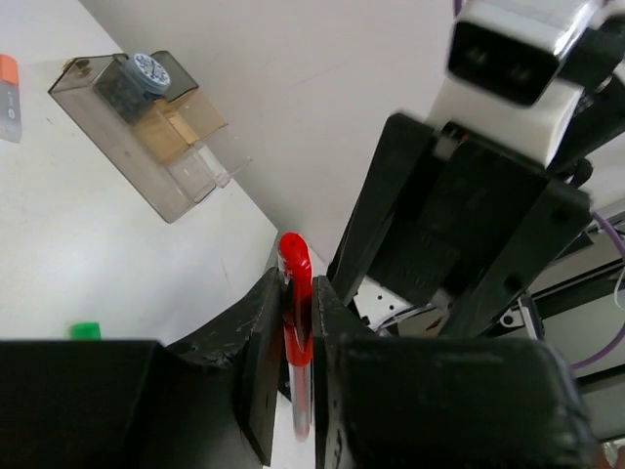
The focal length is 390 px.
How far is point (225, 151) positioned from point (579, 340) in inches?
127.38

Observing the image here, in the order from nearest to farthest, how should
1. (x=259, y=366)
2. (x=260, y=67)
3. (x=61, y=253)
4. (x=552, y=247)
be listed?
(x=259, y=366) < (x=552, y=247) < (x=61, y=253) < (x=260, y=67)

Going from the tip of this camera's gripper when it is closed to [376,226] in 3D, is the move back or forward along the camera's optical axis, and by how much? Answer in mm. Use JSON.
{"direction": "forward", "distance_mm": 29}

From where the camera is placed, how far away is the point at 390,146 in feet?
0.583

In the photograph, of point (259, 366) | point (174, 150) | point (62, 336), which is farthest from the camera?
point (174, 150)

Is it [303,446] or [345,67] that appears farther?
[345,67]

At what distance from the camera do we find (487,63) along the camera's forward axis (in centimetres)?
15.0

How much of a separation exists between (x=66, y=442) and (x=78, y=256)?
445 mm

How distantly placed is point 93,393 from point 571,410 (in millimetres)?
39

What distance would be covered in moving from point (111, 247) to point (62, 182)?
9.2 cm

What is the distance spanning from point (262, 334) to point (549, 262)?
133mm

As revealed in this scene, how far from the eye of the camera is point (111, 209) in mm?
478

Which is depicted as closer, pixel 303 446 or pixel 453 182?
pixel 453 182

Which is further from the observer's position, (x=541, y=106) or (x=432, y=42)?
(x=432, y=42)

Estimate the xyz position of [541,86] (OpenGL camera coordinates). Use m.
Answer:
(0.088, 0.058, -0.145)

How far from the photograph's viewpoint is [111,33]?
710 mm

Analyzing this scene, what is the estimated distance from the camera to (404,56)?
67.1 cm

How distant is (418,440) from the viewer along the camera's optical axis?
0.029 metres

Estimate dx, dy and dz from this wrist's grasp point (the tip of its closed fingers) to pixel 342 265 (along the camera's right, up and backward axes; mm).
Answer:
(20, 4, -30)

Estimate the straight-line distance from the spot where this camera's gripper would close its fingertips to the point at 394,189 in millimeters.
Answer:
65

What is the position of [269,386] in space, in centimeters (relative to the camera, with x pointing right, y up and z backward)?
(-1.2, -4.1, -10.6)

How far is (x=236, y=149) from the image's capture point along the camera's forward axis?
0.798 m

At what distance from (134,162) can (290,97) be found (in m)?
0.322

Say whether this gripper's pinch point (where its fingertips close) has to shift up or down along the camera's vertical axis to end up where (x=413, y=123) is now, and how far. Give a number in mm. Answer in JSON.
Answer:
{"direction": "up", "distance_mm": 68}

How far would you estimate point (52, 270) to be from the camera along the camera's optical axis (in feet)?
1.238

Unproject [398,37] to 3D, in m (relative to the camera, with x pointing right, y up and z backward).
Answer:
(0.149, 0.345, -0.657)

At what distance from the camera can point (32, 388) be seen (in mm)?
32
